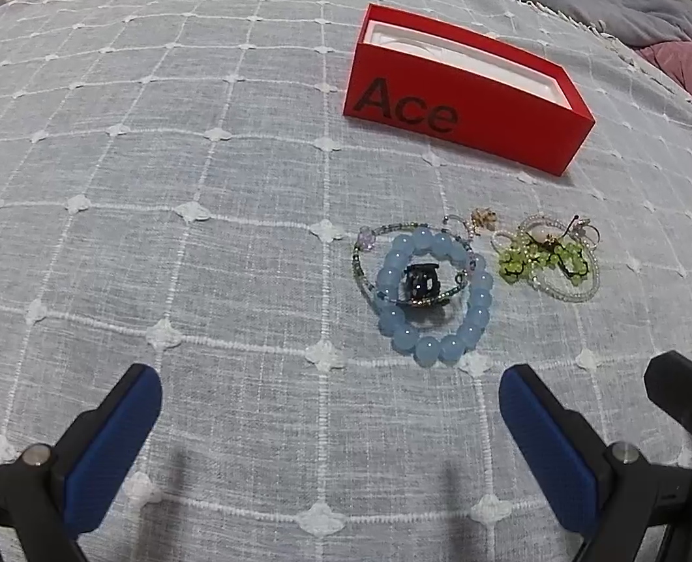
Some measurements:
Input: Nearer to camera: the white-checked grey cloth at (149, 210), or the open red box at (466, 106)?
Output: white-checked grey cloth
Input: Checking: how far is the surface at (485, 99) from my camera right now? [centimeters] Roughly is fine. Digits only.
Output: 24
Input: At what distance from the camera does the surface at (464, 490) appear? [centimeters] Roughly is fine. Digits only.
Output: 15
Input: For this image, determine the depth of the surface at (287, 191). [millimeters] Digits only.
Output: 221
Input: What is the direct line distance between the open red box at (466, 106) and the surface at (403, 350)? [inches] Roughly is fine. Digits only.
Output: 7
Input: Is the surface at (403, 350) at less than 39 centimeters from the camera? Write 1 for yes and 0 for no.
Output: 1
